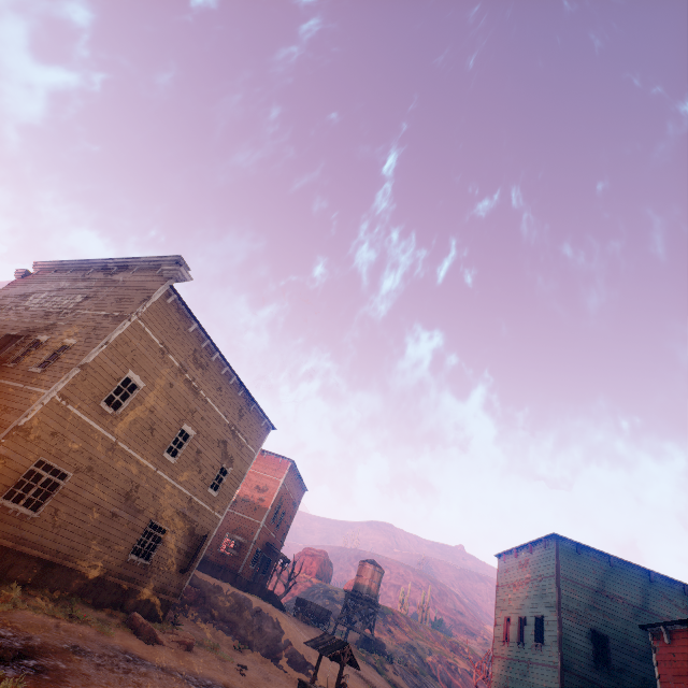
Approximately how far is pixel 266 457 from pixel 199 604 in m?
14.3

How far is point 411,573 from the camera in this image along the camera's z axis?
76.1 metres

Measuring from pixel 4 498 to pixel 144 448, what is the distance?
15.1 feet

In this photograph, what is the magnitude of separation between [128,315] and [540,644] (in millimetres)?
26431

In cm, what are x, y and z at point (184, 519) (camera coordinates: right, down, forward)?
(-804, 885, 1733)

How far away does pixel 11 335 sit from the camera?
15.8 metres

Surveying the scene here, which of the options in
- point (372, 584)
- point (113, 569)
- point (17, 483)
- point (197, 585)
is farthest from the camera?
point (372, 584)

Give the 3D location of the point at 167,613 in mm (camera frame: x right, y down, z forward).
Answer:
(-8707, 13259, 16938)

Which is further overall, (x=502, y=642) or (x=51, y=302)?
(x=502, y=642)

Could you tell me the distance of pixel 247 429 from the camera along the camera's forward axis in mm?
21234

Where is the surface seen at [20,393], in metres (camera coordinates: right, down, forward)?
(-11.40, 1.76, 12.14)

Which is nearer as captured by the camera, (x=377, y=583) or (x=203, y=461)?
(x=203, y=461)

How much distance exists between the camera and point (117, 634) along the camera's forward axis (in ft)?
37.3

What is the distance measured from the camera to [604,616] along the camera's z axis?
18.1m

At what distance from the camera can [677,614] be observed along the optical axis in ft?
60.3

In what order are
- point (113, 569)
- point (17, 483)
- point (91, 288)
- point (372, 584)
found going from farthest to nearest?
point (372, 584) → point (91, 288) → point (113, 569) → point (17, 483)

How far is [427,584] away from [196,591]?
6800cm

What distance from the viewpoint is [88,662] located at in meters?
8.09

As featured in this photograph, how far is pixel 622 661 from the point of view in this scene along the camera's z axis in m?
17.0

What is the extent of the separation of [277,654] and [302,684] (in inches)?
333

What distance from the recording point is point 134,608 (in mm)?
15336

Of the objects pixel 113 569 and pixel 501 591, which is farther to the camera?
pixel 501 591

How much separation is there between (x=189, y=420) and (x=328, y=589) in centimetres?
4357
